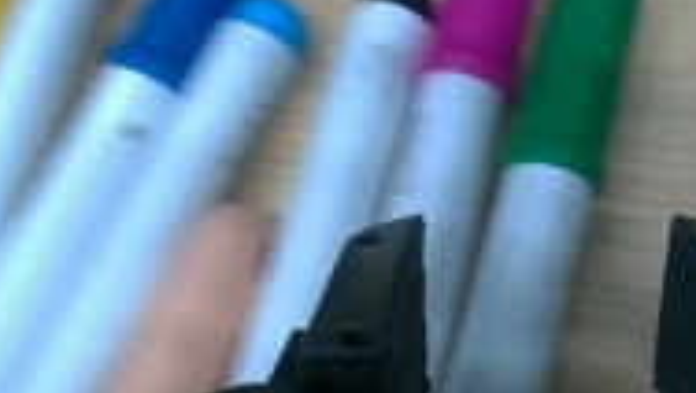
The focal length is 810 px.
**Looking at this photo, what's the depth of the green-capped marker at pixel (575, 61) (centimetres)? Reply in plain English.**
13.1cm.

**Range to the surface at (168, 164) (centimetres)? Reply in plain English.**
14.4cm.

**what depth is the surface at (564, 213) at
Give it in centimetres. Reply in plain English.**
It's roughly 12.1cm from the lens.

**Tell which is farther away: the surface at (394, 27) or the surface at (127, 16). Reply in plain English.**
Looks like the surface at (127, 16).

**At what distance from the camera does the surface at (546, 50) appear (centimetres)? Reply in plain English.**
Looks like 13.4cm.

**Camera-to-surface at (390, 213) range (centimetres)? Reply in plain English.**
Around 13.0cm.

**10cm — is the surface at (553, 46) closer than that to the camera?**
no

